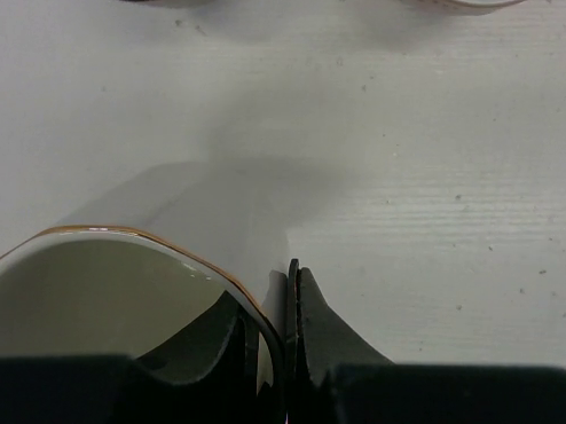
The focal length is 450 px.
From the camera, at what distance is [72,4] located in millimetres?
241

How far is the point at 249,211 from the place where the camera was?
260 mm

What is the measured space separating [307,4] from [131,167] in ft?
0.437

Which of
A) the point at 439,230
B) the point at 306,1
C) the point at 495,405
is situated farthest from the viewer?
the point at 439,230

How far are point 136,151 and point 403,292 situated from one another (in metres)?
0.176

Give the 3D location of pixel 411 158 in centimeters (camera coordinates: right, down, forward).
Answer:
(7.0, -2.9, 24.0)

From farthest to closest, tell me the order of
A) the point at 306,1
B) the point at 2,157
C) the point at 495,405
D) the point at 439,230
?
the point at 2,157 > the point at 439,230 > the point at 306,1 > the point at 495,405

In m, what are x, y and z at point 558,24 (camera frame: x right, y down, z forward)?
(0.134, -0.091, 0.212)

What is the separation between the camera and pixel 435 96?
0.229 meters

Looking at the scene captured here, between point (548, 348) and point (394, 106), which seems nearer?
point (394, 106)

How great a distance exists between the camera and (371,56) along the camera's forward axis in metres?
0.228

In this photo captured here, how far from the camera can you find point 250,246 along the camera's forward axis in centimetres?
26.4

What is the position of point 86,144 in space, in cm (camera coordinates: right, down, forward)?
(-11.4, -3.9, 26.3)

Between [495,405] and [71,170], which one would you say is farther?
[71,170]

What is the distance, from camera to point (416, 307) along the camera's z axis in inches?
10.41

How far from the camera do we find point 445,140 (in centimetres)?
23.5

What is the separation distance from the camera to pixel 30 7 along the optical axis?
9.61 inches

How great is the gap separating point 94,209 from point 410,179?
187 millimetres

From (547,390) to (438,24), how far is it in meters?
0.221

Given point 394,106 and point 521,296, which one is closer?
point 394,106

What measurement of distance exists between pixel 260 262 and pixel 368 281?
0.213 ft

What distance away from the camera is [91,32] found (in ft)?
0.800

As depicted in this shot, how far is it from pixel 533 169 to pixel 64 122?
0.859 ft
